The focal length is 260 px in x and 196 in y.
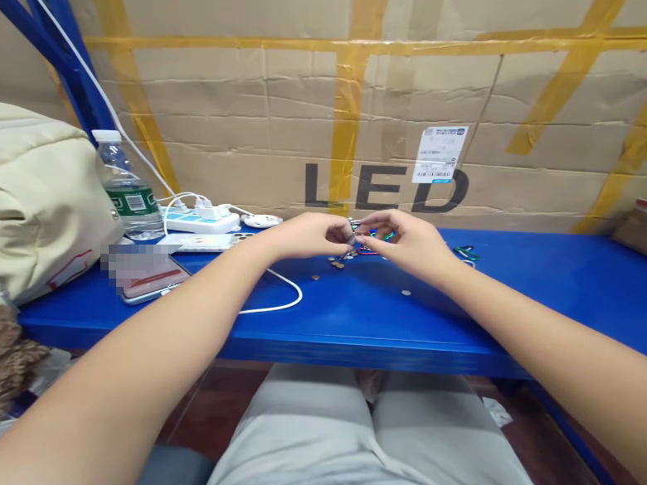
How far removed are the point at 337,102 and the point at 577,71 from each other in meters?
0.360

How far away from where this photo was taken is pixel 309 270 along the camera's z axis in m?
0.375

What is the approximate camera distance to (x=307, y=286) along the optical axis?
0.335m

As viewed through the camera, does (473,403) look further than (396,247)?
Yes

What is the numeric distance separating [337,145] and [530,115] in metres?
0.324

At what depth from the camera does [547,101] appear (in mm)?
429

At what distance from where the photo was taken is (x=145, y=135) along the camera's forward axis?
49.2 cm

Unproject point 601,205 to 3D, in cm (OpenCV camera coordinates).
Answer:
(56.5, -10.1, 54.6)

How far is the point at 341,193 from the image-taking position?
55.7 cm

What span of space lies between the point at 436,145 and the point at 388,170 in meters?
0.097

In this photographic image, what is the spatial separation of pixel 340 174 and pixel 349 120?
0.405ft

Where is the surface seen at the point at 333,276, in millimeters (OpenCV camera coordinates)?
(14, 63, 360)

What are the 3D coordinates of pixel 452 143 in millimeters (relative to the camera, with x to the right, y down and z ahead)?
(234, -238, 481)

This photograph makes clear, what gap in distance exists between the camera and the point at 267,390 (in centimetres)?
43.6

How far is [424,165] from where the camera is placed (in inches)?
20.16

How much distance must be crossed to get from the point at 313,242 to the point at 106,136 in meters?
0.373

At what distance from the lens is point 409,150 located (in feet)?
1.625

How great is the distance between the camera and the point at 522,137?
0.467 meters

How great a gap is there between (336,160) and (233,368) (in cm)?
95.0
